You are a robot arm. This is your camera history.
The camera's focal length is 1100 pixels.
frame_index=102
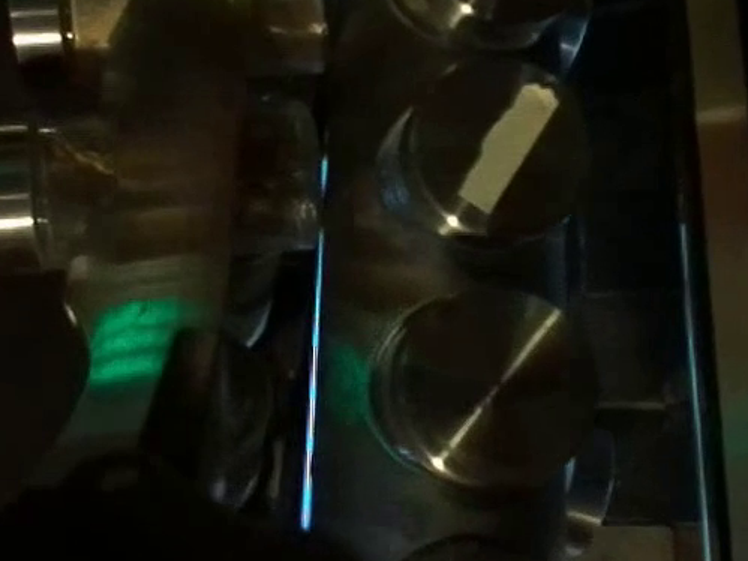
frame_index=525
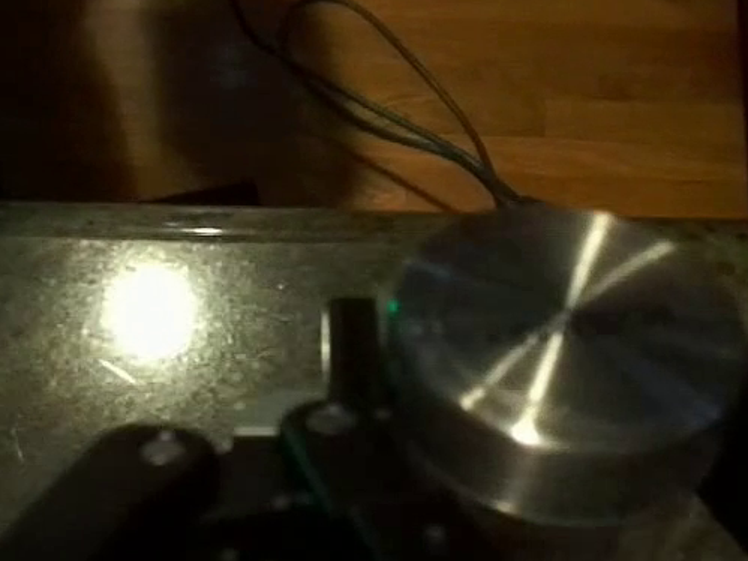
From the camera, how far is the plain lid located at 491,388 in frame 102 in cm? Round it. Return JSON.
{"value_cm": 24}
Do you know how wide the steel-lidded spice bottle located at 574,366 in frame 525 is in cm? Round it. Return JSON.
{"value_cm": 4}
